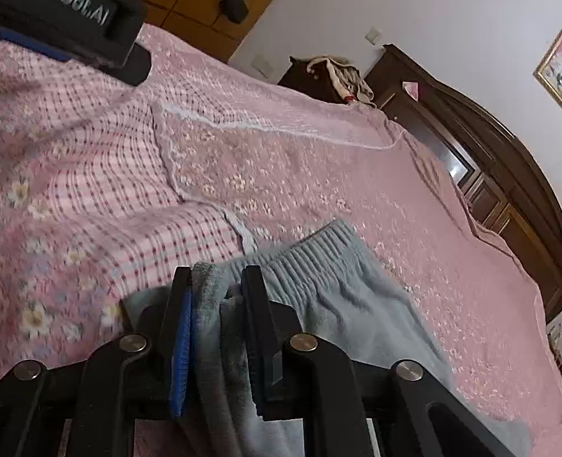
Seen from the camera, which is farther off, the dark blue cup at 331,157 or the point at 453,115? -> Not in this picture.
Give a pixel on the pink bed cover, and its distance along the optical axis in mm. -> 22,169, 132mm
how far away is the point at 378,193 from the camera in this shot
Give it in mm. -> Approx. 637mm.
